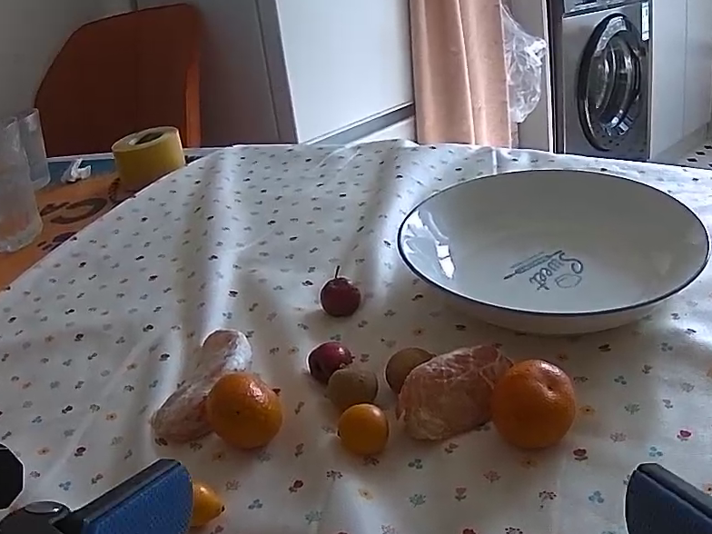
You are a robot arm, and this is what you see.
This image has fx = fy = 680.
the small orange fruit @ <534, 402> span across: 4.0 centimetres
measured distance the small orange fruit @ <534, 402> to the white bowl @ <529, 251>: 19.4 centimetres
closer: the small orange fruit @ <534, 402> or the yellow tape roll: The small orange fruit
